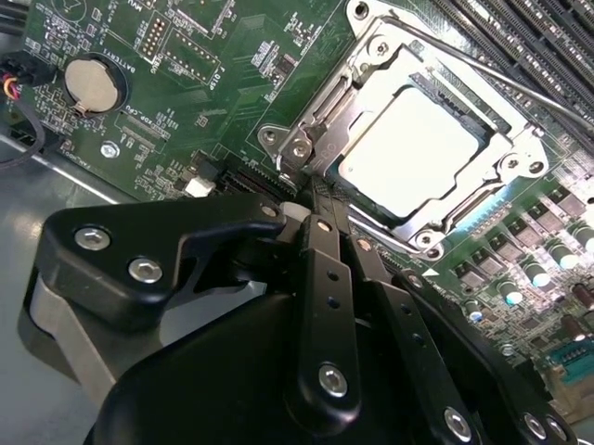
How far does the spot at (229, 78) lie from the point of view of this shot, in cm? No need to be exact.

14 centimetres

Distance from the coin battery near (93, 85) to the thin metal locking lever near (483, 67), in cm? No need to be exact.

14 centimetres

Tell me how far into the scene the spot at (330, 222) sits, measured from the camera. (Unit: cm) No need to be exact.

12 centimetres

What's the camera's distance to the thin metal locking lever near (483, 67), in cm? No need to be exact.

13 centimetres

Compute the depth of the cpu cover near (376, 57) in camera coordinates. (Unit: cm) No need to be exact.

13 centimetres

